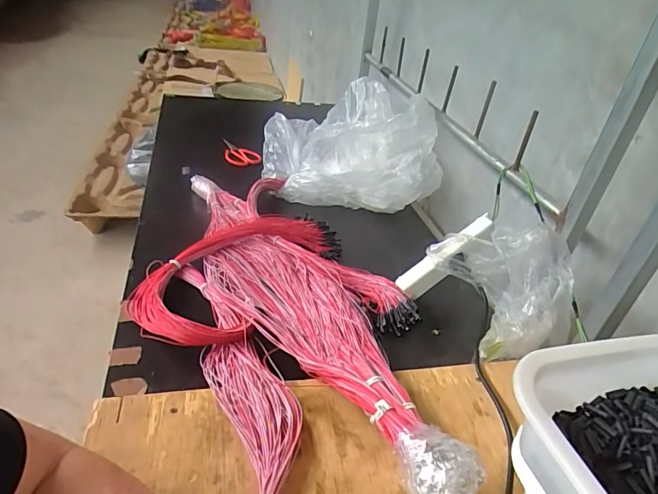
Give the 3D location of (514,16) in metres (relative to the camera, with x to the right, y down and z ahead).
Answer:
(0.351, -0.436, 0.833)

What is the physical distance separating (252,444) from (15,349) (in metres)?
1.278

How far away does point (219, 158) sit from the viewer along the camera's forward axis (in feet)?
3.804

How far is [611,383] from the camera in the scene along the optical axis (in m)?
0.414

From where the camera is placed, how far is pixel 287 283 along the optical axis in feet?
2.432

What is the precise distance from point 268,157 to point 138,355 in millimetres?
644

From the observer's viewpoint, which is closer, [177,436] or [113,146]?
[177,436]

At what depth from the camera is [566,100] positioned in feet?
2.293

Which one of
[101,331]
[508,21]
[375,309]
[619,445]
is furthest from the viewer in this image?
[101,331]

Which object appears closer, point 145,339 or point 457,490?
point 457,490

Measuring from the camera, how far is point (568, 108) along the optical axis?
687 millimetres

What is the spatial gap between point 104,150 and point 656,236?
8.096 feet

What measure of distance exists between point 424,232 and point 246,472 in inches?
23.24

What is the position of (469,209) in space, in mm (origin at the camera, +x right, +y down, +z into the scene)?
(321, -84, 1003)

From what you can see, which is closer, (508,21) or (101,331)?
(508,21)

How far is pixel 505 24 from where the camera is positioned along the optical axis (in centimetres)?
85.3

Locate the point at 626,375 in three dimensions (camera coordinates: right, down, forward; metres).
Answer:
(0.286, 0.124, 0.423)

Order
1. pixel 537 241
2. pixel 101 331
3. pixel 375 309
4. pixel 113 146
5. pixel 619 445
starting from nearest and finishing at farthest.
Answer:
pixel 619 445
pixel 537 241
pixel 375 309
pixel 101 331
pixel 113 146

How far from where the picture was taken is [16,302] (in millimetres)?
1681

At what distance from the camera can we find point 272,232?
81.6 centimetres

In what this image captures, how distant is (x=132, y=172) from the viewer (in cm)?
208.5

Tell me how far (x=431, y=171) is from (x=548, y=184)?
0.896ft

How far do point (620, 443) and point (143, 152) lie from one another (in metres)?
2.172
